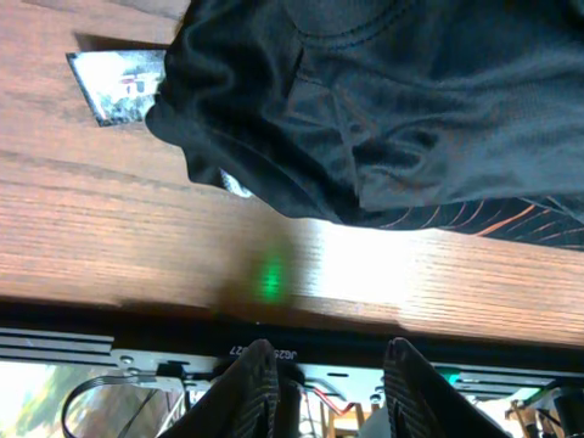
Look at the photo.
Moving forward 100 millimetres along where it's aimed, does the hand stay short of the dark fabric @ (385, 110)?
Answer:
No.
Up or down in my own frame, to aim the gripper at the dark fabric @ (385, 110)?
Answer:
Up.
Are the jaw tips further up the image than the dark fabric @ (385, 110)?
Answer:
No.
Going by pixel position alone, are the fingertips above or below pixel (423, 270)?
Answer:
Below.
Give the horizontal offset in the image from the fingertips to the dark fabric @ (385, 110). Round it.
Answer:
Right 0.02 metres.
